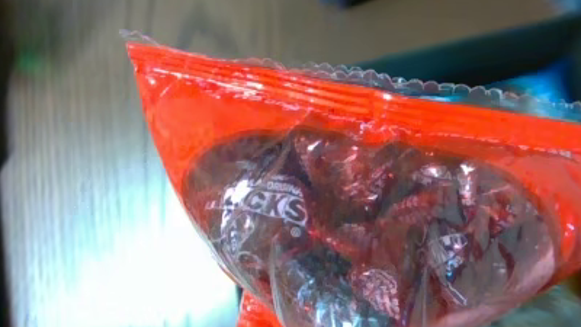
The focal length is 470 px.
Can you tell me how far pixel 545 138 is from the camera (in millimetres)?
77

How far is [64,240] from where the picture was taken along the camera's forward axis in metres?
0.337

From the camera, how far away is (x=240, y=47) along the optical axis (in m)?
0.328

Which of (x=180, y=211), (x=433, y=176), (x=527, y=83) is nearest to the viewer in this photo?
(x=433, y=176)

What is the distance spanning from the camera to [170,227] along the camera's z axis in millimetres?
316

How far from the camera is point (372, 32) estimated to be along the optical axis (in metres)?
0.303

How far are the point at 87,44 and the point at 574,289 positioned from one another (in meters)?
0.348

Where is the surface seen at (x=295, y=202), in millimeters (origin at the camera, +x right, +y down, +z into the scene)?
(1, 7, 81)

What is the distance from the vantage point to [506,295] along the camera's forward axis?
0.074 meters

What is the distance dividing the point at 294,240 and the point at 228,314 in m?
0.233

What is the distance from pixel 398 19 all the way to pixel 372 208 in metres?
0.251

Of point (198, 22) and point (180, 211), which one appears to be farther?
point (198, 22)

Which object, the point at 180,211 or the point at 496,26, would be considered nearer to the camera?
the point at 496,26

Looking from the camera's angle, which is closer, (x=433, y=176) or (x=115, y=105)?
(x=433, y=176)

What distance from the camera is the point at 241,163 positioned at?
0.087 meters

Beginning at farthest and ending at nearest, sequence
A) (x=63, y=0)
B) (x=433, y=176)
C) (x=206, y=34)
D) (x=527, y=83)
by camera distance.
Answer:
1. (x=63, y=0)
2. (x=206, y=34)
3. (x=527, y=83)
4. (x=433, y=176)

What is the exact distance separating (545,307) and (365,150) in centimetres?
16.2

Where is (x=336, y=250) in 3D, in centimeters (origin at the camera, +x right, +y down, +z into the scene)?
(0.8, 1.4, 7.6)

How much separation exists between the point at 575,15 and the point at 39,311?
362 mm

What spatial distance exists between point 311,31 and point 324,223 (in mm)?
256

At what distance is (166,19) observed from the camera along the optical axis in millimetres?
348

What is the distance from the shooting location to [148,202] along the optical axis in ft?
1.063

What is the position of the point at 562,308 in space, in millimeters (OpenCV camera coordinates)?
(120, 64, 190)
